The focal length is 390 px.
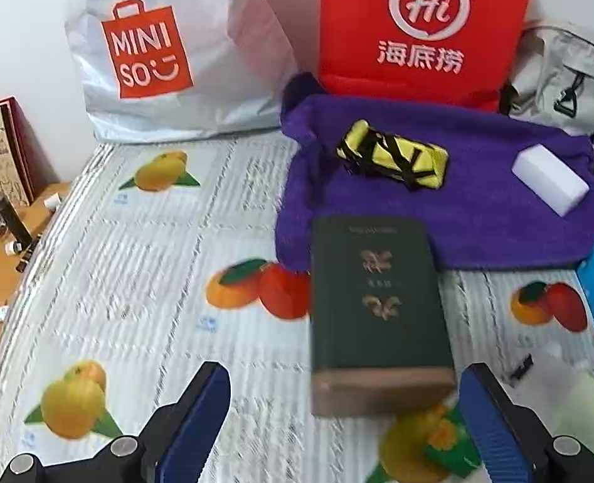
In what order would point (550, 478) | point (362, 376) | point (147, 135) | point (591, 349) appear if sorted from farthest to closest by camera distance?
1. point (147, 135)
2. point (591, 349)
3. point (362, 376)
4. point (550, 478)

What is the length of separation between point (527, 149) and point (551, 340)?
257 mm

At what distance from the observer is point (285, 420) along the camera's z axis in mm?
230

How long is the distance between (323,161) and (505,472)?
1.092 feet

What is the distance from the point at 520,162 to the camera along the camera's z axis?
0.368 m

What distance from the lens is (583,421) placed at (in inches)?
6.64

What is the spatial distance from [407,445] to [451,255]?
0.483 ft

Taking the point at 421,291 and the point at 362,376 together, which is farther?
the point at 421,291

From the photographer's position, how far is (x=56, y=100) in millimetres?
551

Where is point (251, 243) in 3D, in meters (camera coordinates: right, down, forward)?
(-0.038, 0.001, 0.324)

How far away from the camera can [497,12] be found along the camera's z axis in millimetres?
324

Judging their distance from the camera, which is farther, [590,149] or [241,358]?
[590,149]

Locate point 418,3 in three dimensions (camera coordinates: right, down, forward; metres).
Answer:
(0.118, -0.253, 0.336)

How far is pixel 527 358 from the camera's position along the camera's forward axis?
0.753 feet

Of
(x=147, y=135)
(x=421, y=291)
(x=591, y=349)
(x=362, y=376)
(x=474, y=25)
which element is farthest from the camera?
(x=147, y=135)

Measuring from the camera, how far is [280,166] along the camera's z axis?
1.285ft

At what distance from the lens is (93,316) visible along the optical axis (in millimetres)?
280

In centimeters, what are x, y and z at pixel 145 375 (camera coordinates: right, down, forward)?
(-11.1, 9.2, 24.9)

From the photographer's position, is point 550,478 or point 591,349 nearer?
point 550,478

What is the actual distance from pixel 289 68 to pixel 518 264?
12.46 inches

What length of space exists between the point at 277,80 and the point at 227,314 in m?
0.261

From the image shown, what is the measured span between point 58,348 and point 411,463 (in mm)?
277

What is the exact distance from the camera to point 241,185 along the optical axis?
37.3 cm
